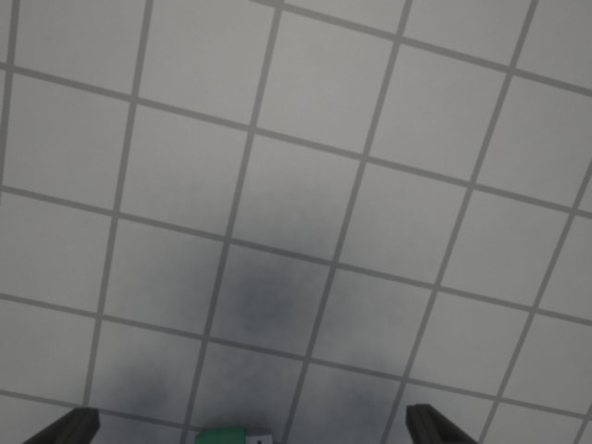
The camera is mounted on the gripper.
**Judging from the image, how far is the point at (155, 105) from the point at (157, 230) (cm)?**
4.9

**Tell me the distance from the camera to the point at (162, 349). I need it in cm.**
18.1

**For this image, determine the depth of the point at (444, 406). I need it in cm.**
19.2

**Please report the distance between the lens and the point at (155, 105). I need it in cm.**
15.8

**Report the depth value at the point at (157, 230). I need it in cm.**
16.9

